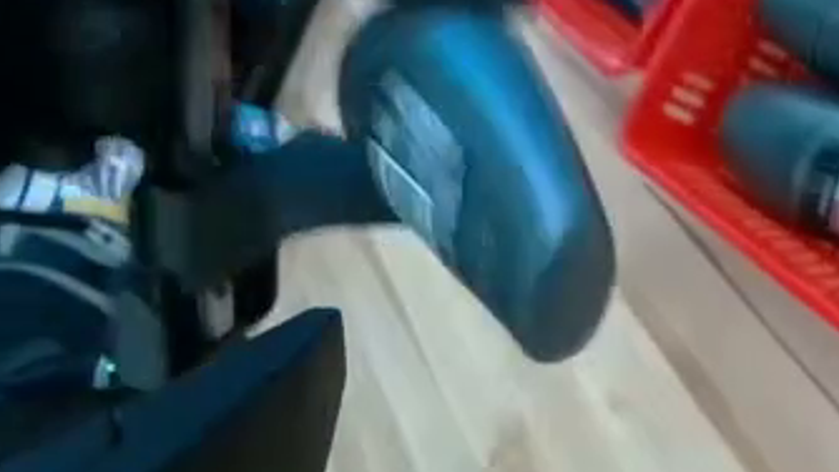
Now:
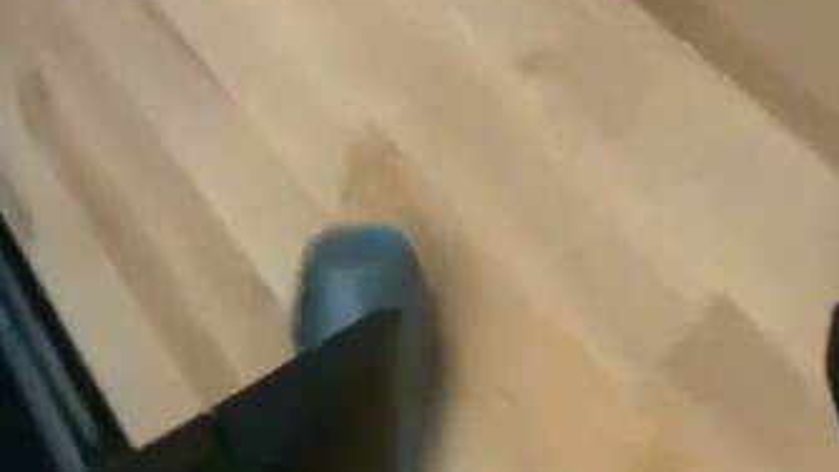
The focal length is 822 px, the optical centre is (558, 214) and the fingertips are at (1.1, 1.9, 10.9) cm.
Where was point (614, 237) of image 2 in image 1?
out of view
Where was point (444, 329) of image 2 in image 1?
out of view
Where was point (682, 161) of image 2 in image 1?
out of view
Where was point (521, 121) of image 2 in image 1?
[608, 443]
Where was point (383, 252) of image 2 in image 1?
out of view
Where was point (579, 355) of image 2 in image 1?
out of view
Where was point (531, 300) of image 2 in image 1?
out of view
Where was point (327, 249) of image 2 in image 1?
out of view
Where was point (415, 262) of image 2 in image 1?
out of view
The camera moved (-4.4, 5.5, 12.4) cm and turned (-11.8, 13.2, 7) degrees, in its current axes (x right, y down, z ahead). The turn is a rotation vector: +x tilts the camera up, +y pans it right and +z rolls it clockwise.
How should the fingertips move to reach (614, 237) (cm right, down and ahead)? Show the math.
In image 1: out of view, so can't triangulate
Depth ≈ 23.0 cm
Right of the camera = (x - centre x) * depth / focal length = (614 - 558) * 23.0 / 822 = 1.6 cm
Down from the camera = (y - centre y) * depth / focal length = (237 - 214) * 23.0 / 822 = 0.6 cm
Offset = (right, down, depth) - fingertips = (1.6, 0.6, 23.0) - (1.1, 1.9, 10.9) = (0.5, -1.3, 12.1) cm
Between the fingers? no
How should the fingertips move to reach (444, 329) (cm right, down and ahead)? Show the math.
In image 1: out of view, so can't triangulate
Depth ≈ 27.0 cm
Right of the camera = (x - centre x) * depth / focal length = (444 - 558) * 27.0 / 822 = -3.7 cm
Down from the camera = (y - centre y) * depth / focal length = (329 - 214) * 27.0 / 822 = 3.8 cm
Offset = (right, down, depth) - fingertips = (-3.7, 3.8, 27.0) - (1.1, 1.9, 10.9) = (-4.8, 1.9, 16.1) cm
Between the fingers? no
